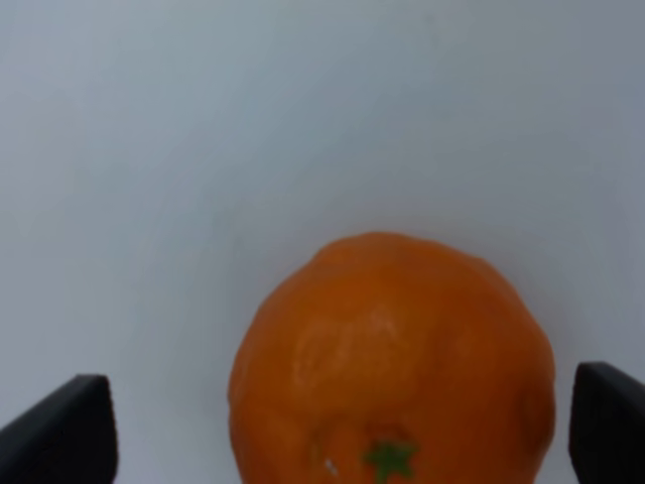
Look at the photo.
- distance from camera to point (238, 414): 13.7 cm.
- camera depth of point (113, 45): 15.7 cm.
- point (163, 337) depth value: 17.5 cm.
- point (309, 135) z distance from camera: 16.2 cm.
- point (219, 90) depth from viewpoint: 16.0 cm.
